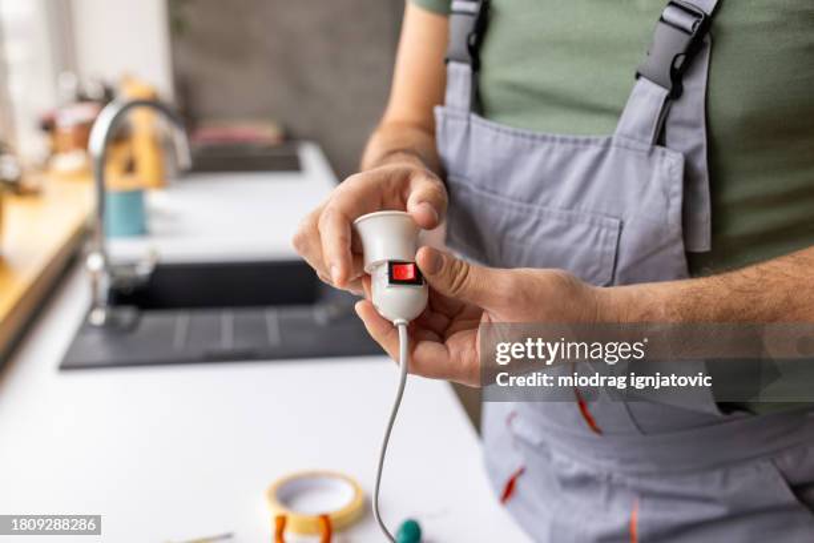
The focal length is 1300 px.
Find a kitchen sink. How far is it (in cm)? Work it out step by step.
Location: (222, 317)
Edges: (79, 330), (353, 312)
Apparent span = √((353 − 79)² + (330 − 312)²) = 275 px
Real span ≈ 41.4 cm
Depth = focal length × real span ÷ apparent span = 1300 × 41.4 ÷ 275 = 195.7 cm
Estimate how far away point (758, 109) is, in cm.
130.2
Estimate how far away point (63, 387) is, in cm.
171.6
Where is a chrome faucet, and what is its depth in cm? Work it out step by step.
Location: (99, 177)
Edges: (93, 324), (138, 100)
Apparent span = √((138 − 93)² + (324 − 100)²) = 228 px
Real span ≈ 33.4 cm
Depth = focal length × real span ÷ apparent span = 1300 × 33.4 ÷ 228 = 190.4 cm
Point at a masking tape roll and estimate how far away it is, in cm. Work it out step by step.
Location: (314, 499)
Edges: (268, 499), (363, 501)
Apparent span = √((363 − 268)² + (501 − 499)²) = 95 px
Real span ≈ 10.7 cm
Depth = focal length × real span ÷ apparent span = 1300 × 10.7 ÷ 95 = 146.4 cm
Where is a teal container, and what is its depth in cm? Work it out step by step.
Location: (125, 213)
Edges: (125, 190), (125, 236)
Apparent span = 236 − 190 = 46 px
Real span ≈ 8.1 cm
Depth = focal length × real span ÷ apparent span = 1300 × 8.1 ÷ 46 = 228.9 cm
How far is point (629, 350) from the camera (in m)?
1.287
